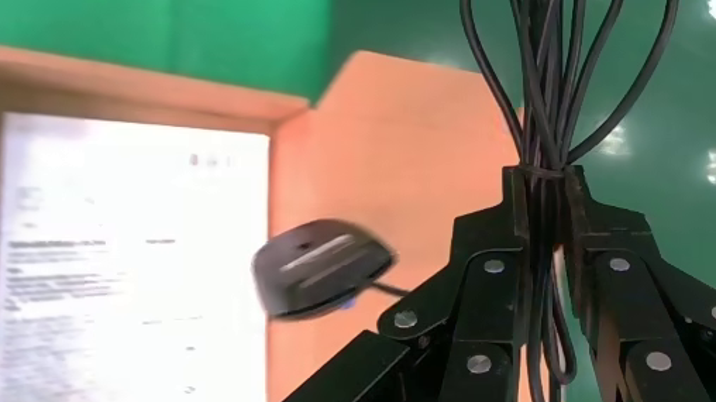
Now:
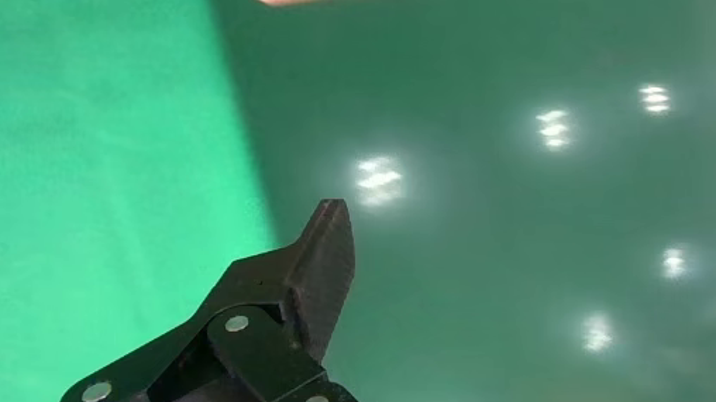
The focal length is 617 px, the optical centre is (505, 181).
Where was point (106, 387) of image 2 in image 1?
on the gripper
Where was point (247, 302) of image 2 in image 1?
on the gripper
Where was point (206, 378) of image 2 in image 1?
on the gripper
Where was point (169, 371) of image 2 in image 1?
on the gripper
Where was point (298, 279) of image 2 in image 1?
on the gripper
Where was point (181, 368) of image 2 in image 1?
on the gripper
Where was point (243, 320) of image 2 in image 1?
on the gripper
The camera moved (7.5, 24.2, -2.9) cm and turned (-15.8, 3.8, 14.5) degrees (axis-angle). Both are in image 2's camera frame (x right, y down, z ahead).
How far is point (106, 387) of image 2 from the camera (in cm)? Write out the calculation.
Match in image 1: it moves with the camera, so can't triangulate
Depth by eye: about 8.9 cm
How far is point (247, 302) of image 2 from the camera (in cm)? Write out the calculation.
Match in image 1: it moves with the camera, so can't triangulate
Depth by eye: about 10.7 cm
